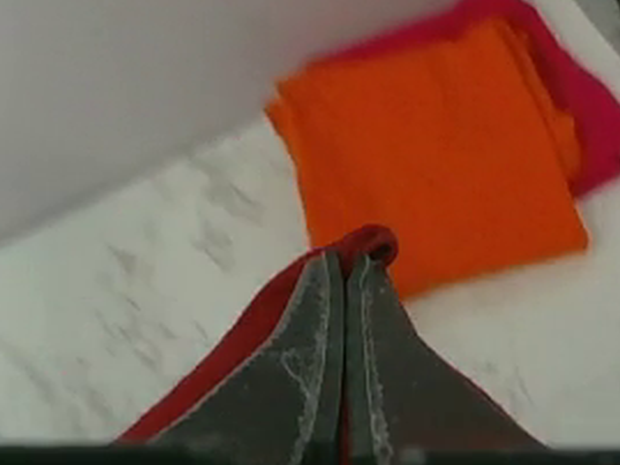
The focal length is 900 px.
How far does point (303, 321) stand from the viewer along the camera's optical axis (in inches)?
4.51

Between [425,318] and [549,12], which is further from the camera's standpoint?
[549,12]

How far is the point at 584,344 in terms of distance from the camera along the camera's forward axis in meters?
0.61

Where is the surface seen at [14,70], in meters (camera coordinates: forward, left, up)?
(0.693, 0.226, 0.125)

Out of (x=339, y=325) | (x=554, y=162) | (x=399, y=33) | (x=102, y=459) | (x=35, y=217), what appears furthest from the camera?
(x=35, y=217)

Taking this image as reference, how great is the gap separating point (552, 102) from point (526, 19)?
94mm

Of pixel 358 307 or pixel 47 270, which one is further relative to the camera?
pixel 47 270

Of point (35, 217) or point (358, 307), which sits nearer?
point (358, 307)

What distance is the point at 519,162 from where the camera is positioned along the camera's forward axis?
0.64 m

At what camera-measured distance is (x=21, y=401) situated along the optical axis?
73.7 centimetres

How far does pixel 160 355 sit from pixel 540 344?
29.1cm

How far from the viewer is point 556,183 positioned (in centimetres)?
63.3

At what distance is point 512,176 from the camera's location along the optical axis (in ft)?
2.10

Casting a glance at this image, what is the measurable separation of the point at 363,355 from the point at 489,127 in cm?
57.7

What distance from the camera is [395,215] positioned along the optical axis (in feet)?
2.15

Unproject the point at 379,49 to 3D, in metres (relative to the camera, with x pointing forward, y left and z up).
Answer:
(0.738, -0.058, 0.153)

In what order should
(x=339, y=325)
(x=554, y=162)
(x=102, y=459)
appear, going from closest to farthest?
(x=102, y=459) → (x=339, y=325) → (x=554, y=162)

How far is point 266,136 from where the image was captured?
795 millimetres

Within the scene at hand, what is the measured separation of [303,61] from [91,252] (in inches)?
9.72

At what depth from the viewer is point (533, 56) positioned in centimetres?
69.5

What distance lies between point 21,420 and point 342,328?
671 millimetres

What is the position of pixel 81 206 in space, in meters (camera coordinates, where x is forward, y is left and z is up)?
(0.823, 0.205, 0.025)

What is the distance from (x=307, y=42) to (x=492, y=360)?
1.020 feet
